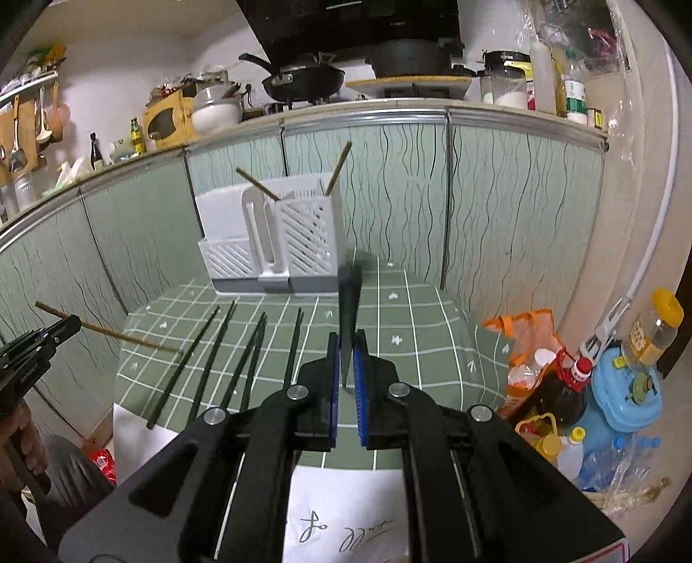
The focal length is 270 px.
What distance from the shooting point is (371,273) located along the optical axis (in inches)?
19.14

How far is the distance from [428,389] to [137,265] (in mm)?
907

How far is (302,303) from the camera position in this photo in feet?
1.371

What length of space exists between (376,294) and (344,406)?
209 millimetres

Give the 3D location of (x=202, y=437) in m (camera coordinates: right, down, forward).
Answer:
(-0.039, 0.044, 0.056)

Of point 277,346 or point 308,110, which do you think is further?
point 308,110

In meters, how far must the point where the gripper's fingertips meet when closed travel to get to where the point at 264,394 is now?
0.197

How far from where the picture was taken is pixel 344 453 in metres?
0.212

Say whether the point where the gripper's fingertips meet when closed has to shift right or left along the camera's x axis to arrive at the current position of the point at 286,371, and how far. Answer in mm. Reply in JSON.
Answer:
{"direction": "left", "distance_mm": 69}

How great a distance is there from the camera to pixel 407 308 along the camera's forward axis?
1.280 feet

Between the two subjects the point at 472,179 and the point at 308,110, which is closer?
the point at 472,179

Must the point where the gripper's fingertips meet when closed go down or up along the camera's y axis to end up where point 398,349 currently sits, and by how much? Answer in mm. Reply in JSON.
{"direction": "down", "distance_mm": 54}

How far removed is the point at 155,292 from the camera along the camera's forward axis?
78.0 cm

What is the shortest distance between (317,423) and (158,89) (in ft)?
5.182

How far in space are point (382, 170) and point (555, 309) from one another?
0.655 meters

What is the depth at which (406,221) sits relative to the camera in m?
0.675

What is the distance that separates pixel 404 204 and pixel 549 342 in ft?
1.747

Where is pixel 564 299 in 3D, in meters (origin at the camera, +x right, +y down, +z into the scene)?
(0.660, 0.068, 0.587)

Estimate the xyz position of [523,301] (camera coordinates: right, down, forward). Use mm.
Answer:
(524, 70, 641)

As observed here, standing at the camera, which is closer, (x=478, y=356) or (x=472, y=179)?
(x=478, y=356)

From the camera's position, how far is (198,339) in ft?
1.162

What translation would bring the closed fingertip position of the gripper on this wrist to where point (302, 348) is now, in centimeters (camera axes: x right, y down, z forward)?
(-5.4, 5.6, 20.4)

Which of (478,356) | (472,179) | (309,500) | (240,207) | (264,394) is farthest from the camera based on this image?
(472,179)

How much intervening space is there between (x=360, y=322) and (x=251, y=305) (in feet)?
0.603

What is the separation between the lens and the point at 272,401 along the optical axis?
7.4 cm

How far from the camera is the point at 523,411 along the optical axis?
0.450 m

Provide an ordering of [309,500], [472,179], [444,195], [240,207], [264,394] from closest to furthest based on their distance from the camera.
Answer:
[309,500] → [264,394] → [240,207] → [472,179] → [444,195]
